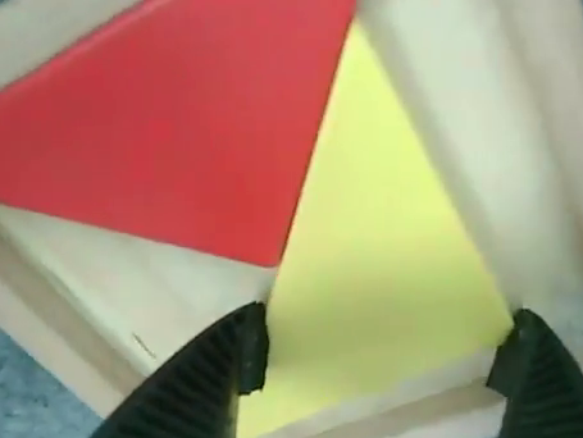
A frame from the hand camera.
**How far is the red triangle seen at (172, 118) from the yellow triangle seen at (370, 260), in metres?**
approx. 0.05 metres

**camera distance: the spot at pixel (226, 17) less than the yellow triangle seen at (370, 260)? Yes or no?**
yes

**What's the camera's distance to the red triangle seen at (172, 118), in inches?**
approx. 4 inches

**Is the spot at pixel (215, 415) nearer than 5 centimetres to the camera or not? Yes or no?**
no

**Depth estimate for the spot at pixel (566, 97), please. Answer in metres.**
approx. 0.10 metres

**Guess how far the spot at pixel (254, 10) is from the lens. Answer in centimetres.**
approx. 10 centimetres

